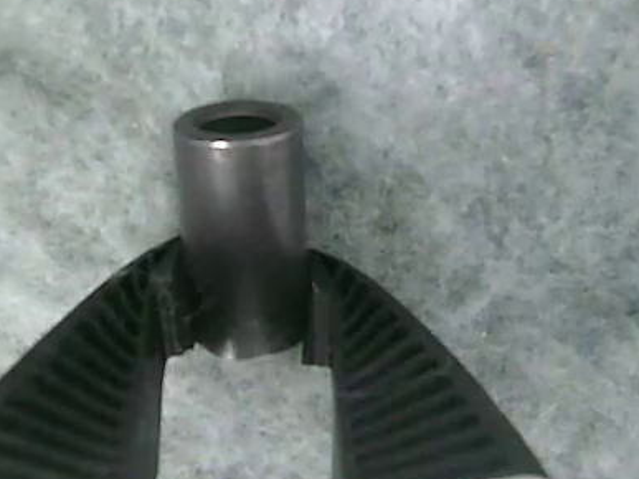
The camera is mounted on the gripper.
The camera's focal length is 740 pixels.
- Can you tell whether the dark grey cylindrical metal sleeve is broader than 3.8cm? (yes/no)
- no
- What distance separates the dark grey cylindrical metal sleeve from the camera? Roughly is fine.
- 10cm from the camera.
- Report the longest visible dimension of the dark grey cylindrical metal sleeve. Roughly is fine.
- It's about 4cm long.
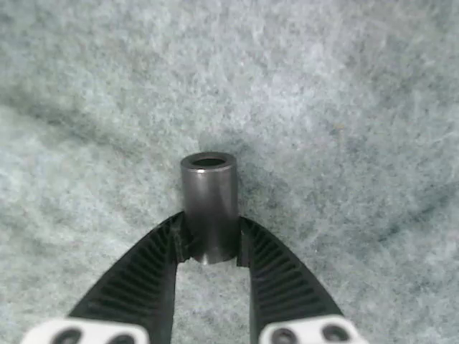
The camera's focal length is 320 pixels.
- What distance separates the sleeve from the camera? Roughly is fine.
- 10cm from the camera.
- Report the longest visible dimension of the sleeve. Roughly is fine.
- It's about 4cm long.
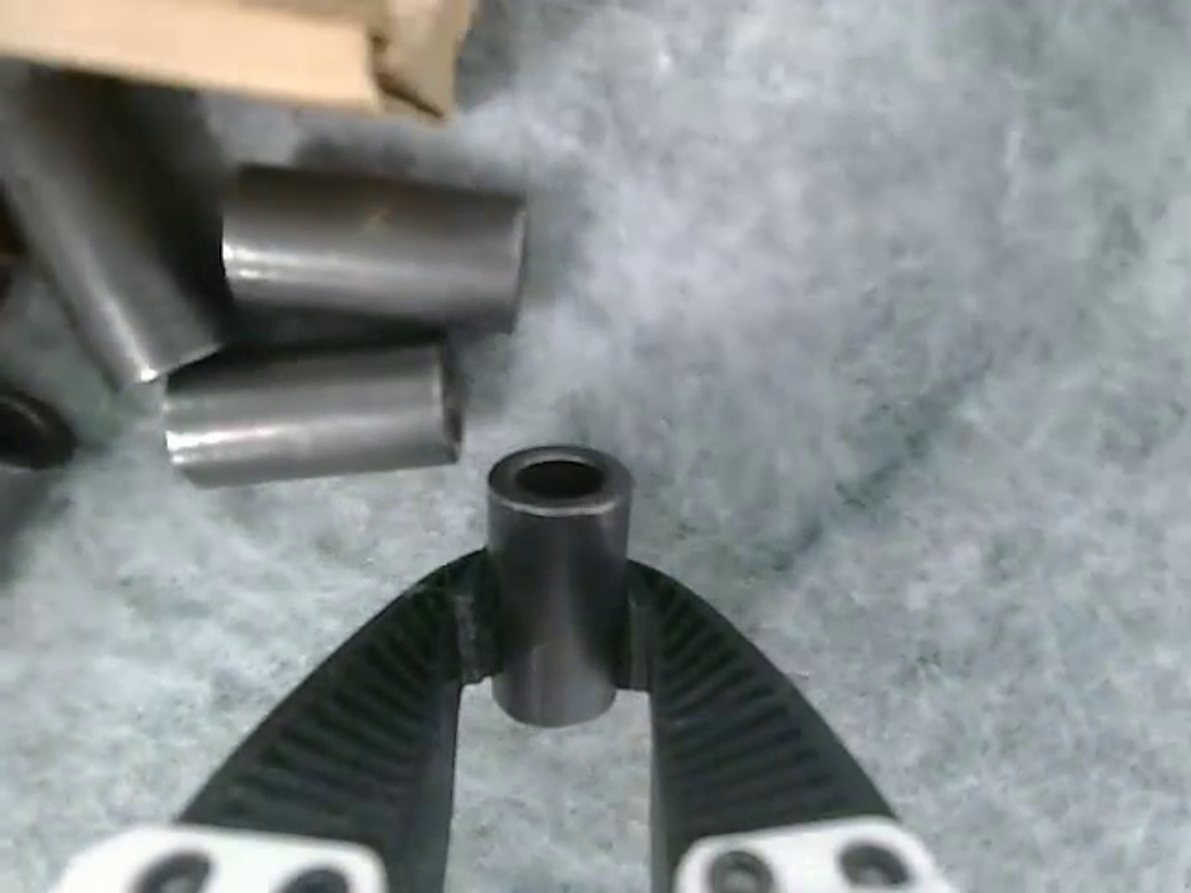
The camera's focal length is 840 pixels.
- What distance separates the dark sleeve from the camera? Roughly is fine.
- 10cm from the camera.
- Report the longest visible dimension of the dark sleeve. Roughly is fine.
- It's about 4cm long.
